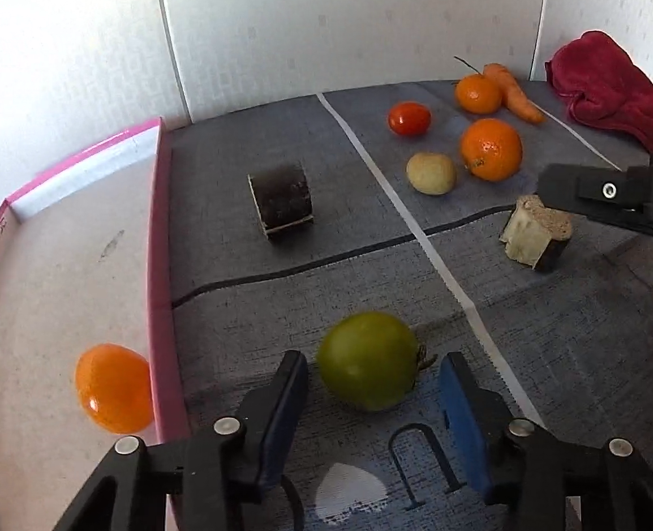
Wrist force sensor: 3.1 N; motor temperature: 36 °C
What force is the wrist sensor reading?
The wrist force sensor reads 3.1 N.
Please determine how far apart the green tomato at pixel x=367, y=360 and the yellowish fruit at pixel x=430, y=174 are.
I'd say 11.9 cm.
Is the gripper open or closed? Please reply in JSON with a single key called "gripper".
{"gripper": "open"}
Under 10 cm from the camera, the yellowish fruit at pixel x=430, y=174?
no
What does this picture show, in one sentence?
It shows a robot gripper's black fingers around a green fruit on a dark grey cloth, with other produce, small blocks, a red cloth and a pink-edged box nearby.
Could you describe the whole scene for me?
Several fruits and vegetables are spread over a dark grey cloth surface with pale and black lines on it, along with a couple of small chunky blocks and a red cloth. On the left is a shallow pink-edged box with an orange object inside. Black gripper fingers reach in from the bottom, on either side of a round green fruit.
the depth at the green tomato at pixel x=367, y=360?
I'd say 9.9 cm.
